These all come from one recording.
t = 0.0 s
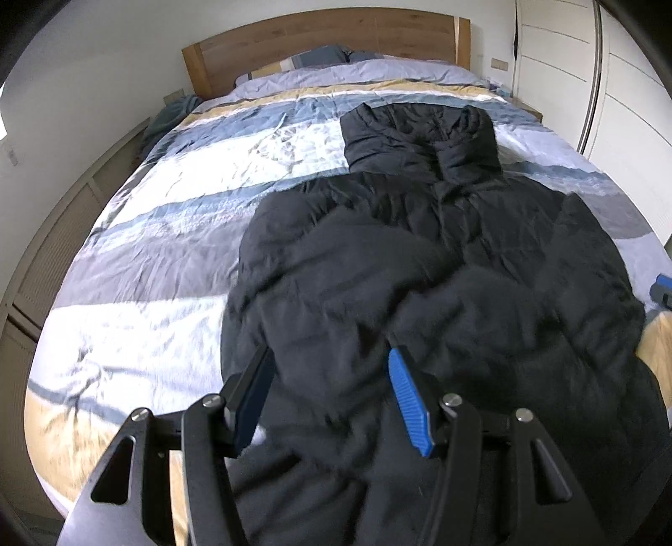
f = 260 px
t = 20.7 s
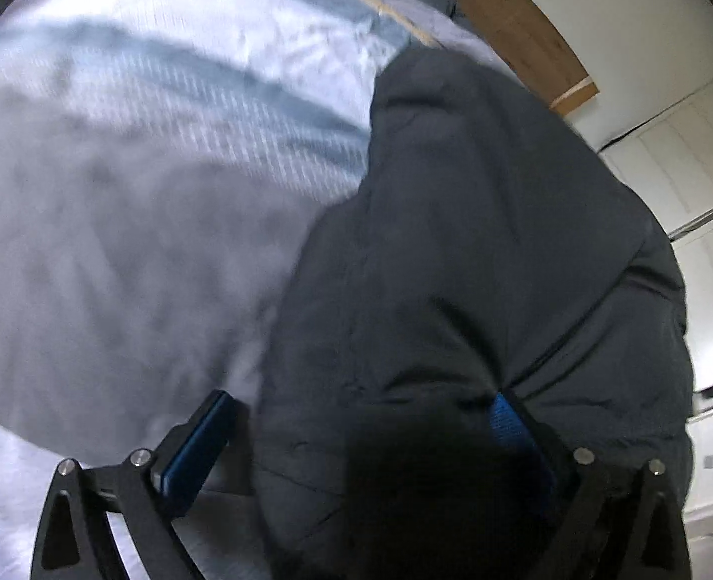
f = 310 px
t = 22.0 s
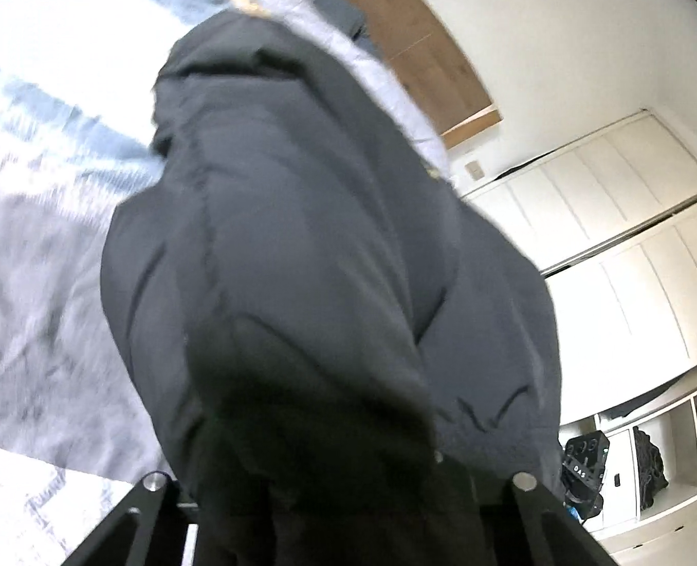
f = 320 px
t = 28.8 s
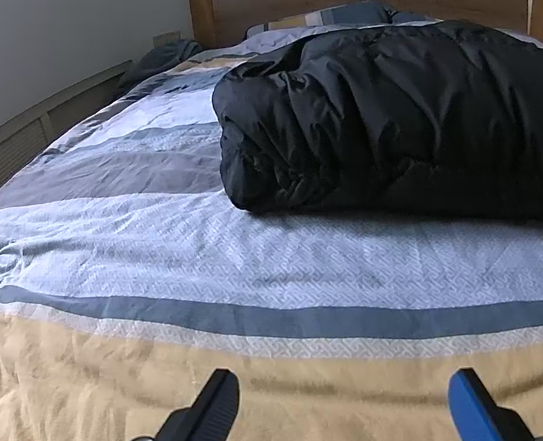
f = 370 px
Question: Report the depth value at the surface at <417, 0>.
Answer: 150.3 cm

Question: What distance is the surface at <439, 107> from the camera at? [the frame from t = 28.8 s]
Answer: 24.4 cm

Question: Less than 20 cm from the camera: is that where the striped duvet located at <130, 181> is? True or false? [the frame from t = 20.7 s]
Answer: true

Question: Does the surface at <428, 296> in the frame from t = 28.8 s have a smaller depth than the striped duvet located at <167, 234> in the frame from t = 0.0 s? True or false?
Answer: true

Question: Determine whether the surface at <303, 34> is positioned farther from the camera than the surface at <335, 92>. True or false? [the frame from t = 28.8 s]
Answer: true

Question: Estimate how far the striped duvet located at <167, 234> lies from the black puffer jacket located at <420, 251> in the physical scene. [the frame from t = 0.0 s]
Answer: 43.6 cm

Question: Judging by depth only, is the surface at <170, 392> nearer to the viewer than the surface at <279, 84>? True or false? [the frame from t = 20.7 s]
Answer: true

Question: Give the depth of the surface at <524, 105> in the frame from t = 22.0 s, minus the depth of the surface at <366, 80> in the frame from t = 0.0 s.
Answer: 48.5 cm

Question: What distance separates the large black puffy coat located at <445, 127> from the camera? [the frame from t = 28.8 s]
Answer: 24.2 cm

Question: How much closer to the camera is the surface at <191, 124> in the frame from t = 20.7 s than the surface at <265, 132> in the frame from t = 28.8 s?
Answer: 14.1 cm

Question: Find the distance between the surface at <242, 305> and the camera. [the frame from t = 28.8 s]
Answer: 24.2 cm

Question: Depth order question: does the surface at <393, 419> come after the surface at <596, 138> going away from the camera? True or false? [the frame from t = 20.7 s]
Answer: false

